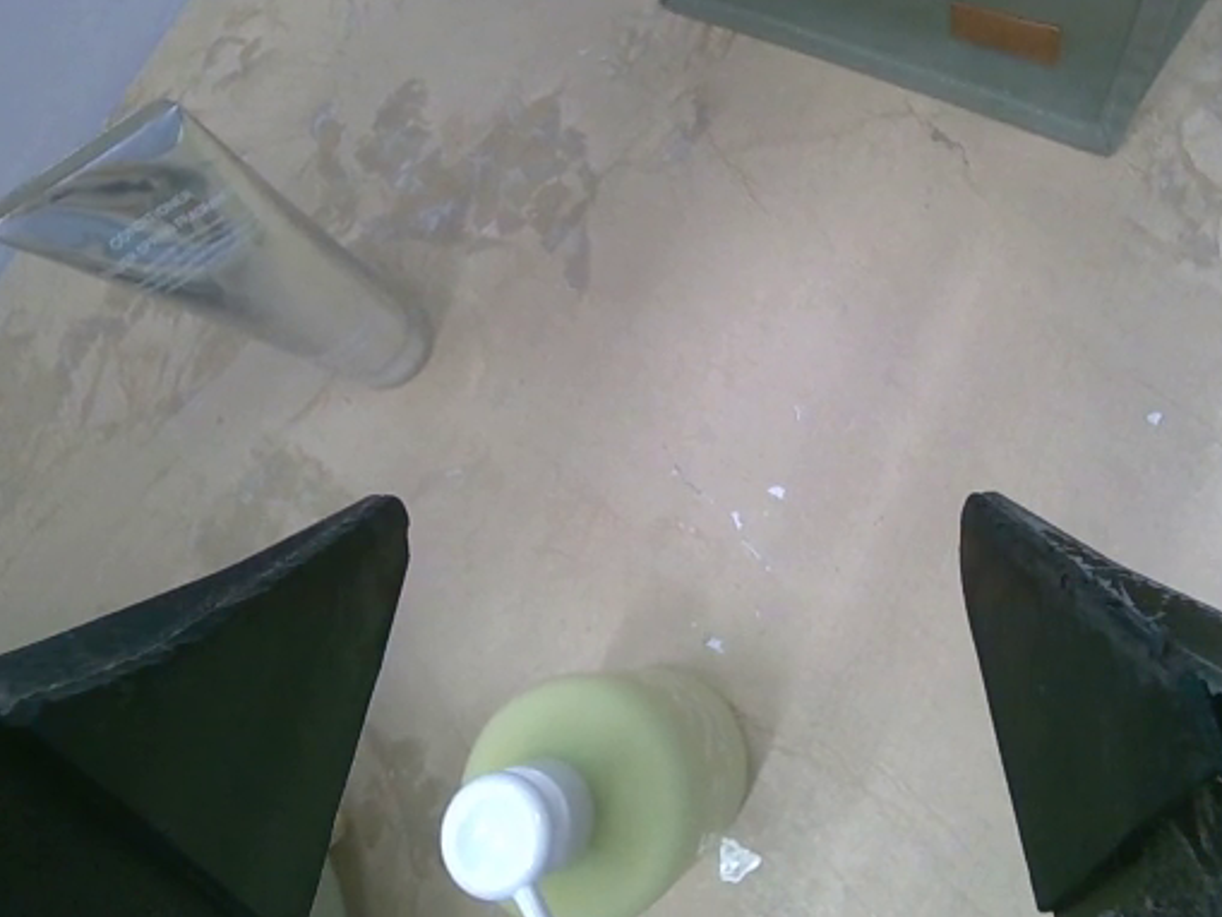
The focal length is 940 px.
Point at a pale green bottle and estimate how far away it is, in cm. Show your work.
Pixel: (606, 778)
Edges: (505, 706), (676, 878)
Apparent size = sqrt((676 - 505)^2 + (878 - 706)^2) = 243 px
True size ≈ 7.4 cm
Depth = focal length * true size / apparent size = 940 * 7.4 / 243 = 28.6 cm
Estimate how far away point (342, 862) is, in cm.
40.7
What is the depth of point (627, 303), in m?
0.460
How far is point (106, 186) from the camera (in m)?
0.303
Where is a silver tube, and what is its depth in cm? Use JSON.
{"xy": [157, 210], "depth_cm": 31.8}
